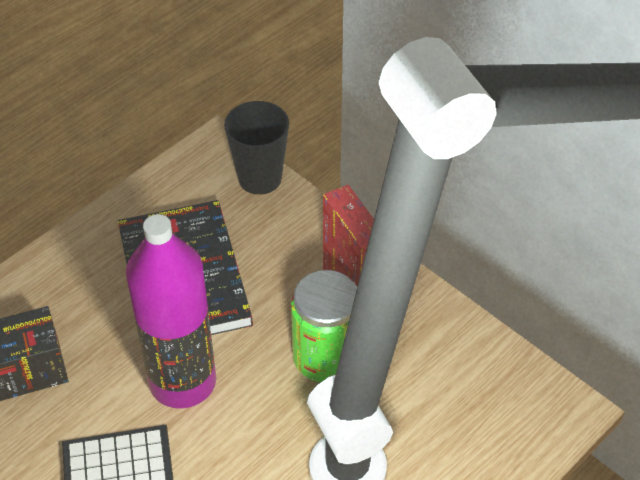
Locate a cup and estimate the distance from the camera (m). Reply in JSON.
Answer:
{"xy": [257, 129], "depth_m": 1.755}

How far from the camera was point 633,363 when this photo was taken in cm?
196.7

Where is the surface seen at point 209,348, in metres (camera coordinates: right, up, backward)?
(-0.136, -0.134, -1.482)

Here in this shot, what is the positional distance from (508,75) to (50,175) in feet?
5.899

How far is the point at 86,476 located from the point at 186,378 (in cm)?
16.7

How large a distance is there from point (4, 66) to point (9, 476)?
5.361 ft

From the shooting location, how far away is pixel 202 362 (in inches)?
58.20

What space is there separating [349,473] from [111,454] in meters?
0.296

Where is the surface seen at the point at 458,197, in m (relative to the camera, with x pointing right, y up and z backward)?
(0.237, 0.073, -2.057)

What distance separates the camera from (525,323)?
6.988 feet

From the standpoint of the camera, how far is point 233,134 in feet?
5.679

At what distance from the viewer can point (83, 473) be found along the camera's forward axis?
1454mm

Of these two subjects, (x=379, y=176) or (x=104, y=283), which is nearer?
(x=104, y=283)

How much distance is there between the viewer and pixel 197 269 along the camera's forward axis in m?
1.369

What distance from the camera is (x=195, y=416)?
4.999 ft

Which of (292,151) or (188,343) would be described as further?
(292,151)

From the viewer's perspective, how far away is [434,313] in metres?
1.625

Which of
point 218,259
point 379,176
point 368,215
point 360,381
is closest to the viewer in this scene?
point 360,381

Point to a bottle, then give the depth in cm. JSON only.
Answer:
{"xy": [171, 316], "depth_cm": 137.8}
